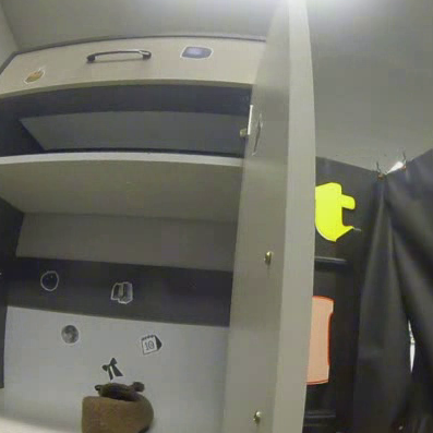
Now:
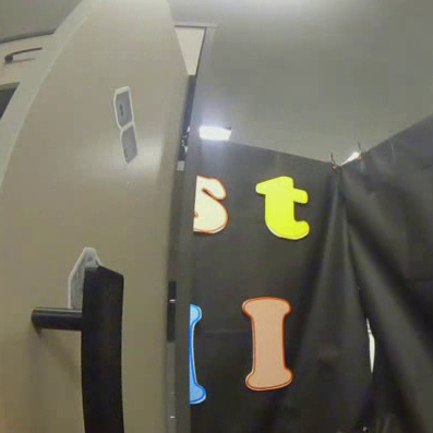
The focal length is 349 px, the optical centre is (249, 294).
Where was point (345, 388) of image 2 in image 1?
[385, 386]
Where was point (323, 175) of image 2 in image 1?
[370, 182]
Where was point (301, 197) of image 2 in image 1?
[349, 203]
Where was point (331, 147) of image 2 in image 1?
[376, 156]
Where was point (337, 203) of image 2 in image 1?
[383, 209]
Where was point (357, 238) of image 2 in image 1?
[401, 243]
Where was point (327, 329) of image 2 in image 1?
[371, 329]
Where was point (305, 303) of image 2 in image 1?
[352, 304]
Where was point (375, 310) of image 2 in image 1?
[417, 311]
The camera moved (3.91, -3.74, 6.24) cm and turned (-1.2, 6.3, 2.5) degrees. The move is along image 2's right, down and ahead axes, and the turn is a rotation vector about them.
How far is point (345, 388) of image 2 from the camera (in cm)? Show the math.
In image 1: (385, 386)
Lens distortion: too large to triangulate
Estimated depth ≈ 116.3 cm
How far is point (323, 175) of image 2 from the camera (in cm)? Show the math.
In image 1: (370, 182)
Lens distortion: too large to triangulate
Estimated depth ≈ 139.1 cm
